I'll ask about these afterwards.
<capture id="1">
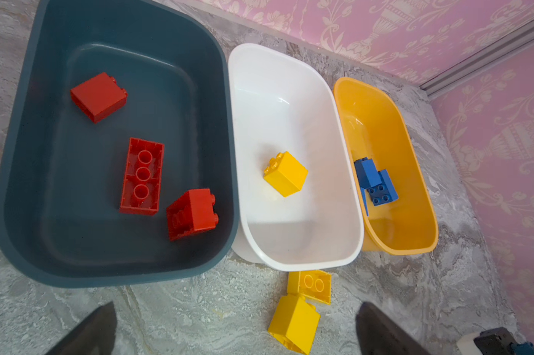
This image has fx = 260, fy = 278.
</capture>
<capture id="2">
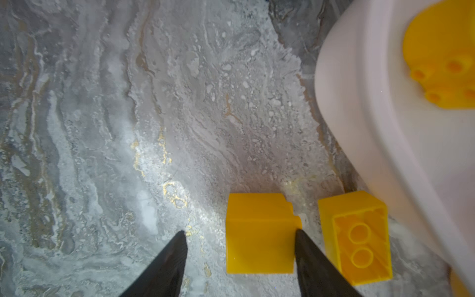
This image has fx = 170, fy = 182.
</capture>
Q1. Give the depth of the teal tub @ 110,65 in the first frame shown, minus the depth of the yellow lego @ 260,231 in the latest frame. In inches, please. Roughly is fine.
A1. 7 in

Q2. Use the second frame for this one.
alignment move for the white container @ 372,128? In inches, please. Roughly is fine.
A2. 2 in to the right, 3 in up

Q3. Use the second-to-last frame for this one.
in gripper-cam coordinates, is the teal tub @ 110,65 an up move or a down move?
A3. up

